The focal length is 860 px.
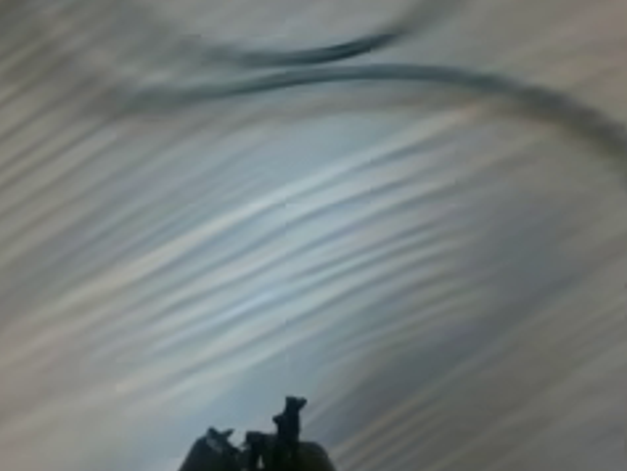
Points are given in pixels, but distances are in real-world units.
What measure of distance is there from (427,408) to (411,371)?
13 mm

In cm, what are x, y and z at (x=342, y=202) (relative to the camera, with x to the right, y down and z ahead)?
(1.0, -1.2, 30.6)

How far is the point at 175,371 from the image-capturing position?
0.302 meters

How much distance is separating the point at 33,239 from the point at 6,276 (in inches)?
0.63

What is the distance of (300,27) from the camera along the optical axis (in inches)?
12.28

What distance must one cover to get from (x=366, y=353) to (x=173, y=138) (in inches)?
4.04

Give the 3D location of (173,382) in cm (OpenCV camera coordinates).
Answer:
(-4.9, 5.0, 30.1)

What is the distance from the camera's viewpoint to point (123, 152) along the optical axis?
30.9 cm

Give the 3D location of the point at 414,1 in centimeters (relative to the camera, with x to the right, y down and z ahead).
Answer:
(3.7, -8.6, 31.2)

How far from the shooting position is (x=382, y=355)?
0.301 m

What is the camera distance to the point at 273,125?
0.309 m

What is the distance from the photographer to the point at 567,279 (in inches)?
11.86

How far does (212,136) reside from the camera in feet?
1.014

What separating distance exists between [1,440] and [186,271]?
0.286ft

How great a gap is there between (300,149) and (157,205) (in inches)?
2.17

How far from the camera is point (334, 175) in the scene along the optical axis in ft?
1.005

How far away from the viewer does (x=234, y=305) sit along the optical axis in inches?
11.95

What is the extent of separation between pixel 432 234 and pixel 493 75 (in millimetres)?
62
